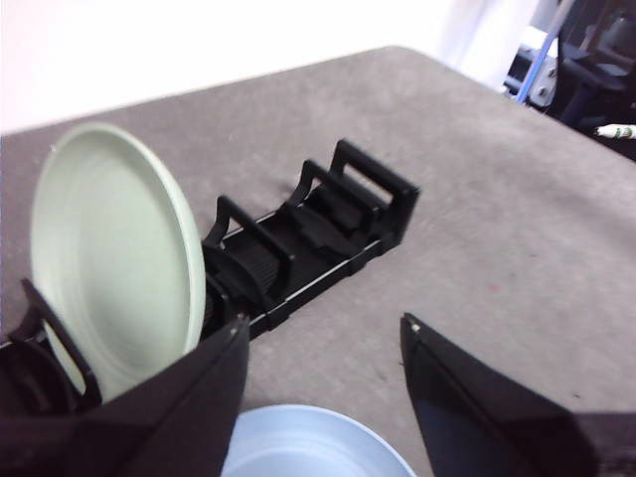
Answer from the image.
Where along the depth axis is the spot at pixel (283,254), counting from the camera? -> 38.7 cm from the camera.
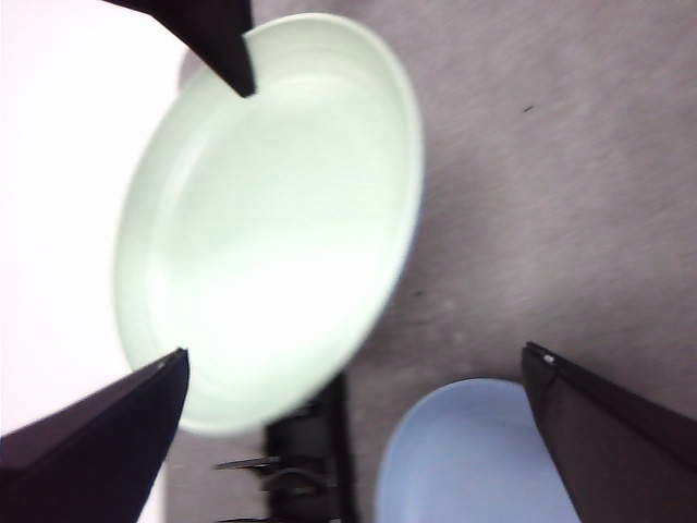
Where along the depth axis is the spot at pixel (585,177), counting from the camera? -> 32.0 cm from the camera.
